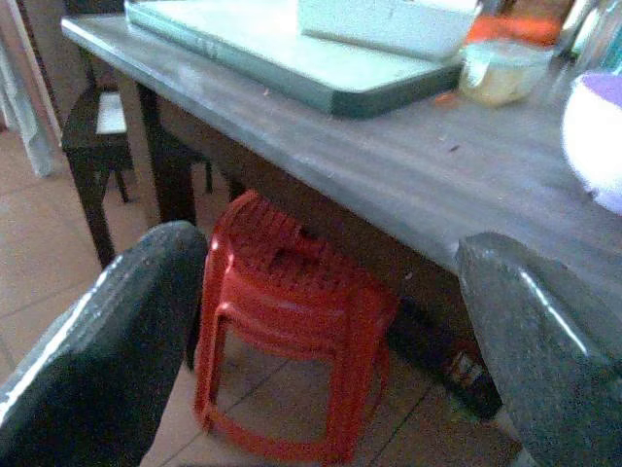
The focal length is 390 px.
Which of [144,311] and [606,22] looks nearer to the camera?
[144,311]

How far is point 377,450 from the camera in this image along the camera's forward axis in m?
0.822

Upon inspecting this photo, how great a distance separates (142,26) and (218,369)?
53.1 cm

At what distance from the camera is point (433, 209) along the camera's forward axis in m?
0.227

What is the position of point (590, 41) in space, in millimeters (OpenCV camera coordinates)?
(292, -196, 416)

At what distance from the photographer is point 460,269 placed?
10.0 cm

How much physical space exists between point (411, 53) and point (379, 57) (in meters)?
0.045

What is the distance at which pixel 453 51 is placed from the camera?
1.327ft

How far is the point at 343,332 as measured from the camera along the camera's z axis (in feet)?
1.737

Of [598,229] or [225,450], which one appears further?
[225,450]

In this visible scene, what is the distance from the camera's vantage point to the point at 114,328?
6.1 centimetres

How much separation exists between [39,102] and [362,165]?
1.403 meters

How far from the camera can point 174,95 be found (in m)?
0.340

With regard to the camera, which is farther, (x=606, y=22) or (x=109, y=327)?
(x=606, y=22)

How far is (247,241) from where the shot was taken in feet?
1.904

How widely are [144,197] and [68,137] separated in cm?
38.7

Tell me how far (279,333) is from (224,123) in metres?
0.317

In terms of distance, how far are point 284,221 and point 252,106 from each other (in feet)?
1.039

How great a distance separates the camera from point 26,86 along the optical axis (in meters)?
1.220

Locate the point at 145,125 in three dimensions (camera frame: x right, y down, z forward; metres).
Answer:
(-0.211, -0.131, 0.501)

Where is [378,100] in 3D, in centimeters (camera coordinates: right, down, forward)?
(5.5, -10.6, 32.9)

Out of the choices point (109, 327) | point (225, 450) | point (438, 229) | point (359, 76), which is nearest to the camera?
point (109, 327)

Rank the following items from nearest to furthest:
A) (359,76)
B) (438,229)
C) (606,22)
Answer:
(438,229), (359,76), (606,22)
